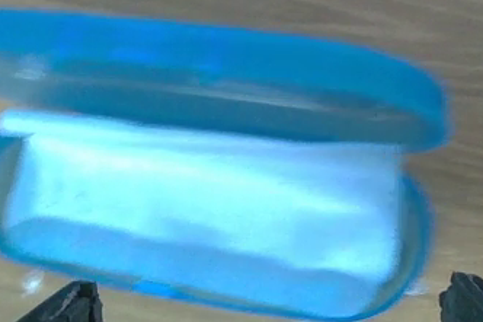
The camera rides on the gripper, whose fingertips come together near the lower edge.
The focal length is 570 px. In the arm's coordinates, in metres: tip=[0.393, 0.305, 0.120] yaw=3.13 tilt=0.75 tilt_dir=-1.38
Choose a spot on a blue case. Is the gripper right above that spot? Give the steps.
Blue case: pixel (89, 69)
Spot straight below the gripper: (330, 293)
Offset right in the picture ≈ -0.058 m
Offset up in the picture ≈ 0.060 m
Picture right, in the arm's axes = (cos(yaw), sin(yaw)) = (cos(3.13), sin(3.13)) = (-1.000, 0.012)
Picture up, in the arm's axes = (-sin(yaw), cos(yaw)) = (-0.012, -1.000)
Move = offset right · picture right + offset up · picture up = -0.058 · (-1.000, 0.012) + 0.060 · (-0.012, -1.000) = (0.057, -0.061) m
Goal = tip + move = (0.393, 0.305) + (0.057, -0.061) = (0.450, 0.244) m
Length of the move = √(0.057² + (-0.061)²) = 0.083 m
Lined up (within 0.02 m)? 0.083 ≥ 0.02, so no
